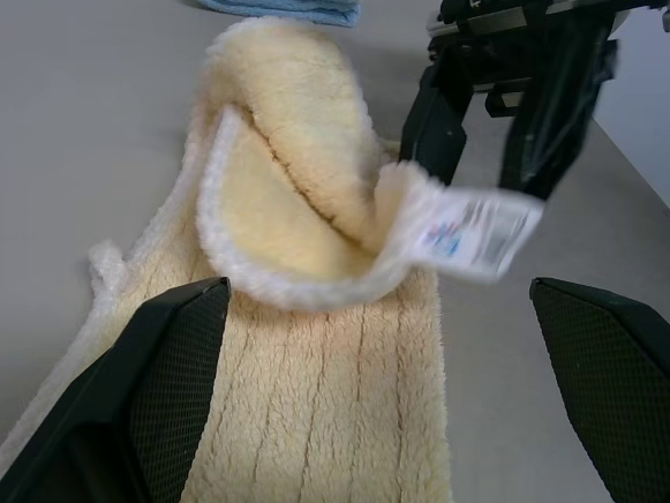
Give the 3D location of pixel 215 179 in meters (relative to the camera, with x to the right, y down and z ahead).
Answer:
(-0.043, -0.026, 0.161)

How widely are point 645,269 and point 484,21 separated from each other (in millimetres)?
138

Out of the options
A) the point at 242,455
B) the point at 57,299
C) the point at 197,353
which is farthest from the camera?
the point at 57,299

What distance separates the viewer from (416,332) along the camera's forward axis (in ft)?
0.522

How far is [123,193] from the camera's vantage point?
194mm

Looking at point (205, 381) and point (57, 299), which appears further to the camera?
point (57, 299)

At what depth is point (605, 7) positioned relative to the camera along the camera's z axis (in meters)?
0.148

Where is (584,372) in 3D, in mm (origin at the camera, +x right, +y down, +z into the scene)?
(46, 22, 83)

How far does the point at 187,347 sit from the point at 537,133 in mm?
119

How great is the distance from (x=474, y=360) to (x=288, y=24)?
148mm

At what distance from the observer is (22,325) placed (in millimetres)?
143

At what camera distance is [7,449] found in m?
0.115

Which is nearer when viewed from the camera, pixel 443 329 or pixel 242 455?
pixel 242 455

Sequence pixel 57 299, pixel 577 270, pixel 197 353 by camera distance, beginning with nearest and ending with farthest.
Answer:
pixel 197 353 → pixel 57 299 → pixel 577 270

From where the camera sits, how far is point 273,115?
173 millimetres

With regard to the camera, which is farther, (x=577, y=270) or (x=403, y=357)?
(x=577, y=270)

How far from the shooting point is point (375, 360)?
0.482ft

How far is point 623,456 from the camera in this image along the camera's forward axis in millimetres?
71

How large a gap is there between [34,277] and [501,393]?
16.6 cm

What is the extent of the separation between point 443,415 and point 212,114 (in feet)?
0.502

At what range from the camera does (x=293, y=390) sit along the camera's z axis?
13.4cm

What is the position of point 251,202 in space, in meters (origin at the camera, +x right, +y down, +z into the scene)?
(-0.030, -0.018, 0.166)

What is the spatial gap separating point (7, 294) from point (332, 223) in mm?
116
